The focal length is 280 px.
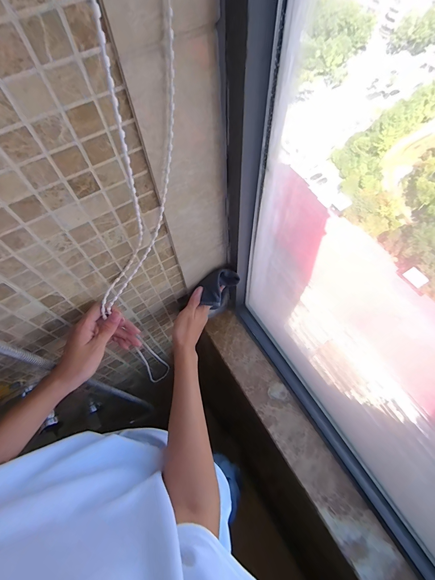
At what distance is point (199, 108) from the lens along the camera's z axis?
27.7 cm

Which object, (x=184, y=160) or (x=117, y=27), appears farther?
(x=184, y=160)

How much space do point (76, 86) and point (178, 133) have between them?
98 mm

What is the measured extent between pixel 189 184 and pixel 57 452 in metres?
0.405

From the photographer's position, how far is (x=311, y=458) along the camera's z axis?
597 mm

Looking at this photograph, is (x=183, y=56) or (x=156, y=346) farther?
(x=156, y=346)

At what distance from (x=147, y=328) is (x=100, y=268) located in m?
0.255

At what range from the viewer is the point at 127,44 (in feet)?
0.690

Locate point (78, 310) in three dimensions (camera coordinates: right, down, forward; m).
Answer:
(-0.212, 0.032, 0.433)

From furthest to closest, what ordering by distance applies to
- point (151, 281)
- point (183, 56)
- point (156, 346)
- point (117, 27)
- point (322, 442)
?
point (156, 346)
point (322, 442)
point (151, 281)
point (183, 56)
point (117, 27)

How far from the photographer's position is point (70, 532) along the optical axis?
282 millimetres

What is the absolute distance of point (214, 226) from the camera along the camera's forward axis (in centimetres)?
45.0

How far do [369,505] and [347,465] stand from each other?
0.078 metres

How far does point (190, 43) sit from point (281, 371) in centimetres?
62.2

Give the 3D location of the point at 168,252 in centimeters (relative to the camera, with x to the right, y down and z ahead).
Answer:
(-7.7, -5.9, 44.8)

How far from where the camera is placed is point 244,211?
1.438 ft

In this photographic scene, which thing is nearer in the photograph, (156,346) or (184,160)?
(184,160)

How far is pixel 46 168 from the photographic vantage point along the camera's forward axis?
25.1 cm

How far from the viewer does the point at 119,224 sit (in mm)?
347

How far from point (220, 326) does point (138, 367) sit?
0.256 meters

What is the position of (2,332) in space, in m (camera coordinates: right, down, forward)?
(-0.287, 0.056, 0.378)

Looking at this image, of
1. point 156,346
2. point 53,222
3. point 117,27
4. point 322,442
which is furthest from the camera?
point 156,346

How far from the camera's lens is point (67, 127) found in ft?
0.773
